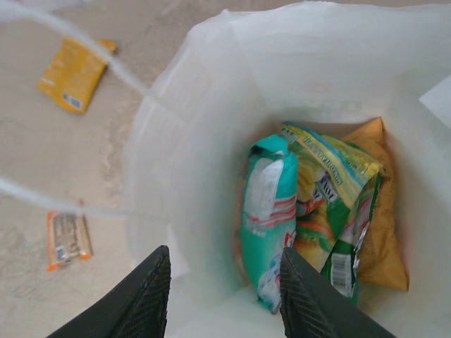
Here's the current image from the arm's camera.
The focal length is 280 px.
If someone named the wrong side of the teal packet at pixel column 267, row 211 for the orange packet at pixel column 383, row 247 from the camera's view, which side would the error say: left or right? left
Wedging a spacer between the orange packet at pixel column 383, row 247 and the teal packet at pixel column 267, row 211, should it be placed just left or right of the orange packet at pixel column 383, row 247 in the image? left
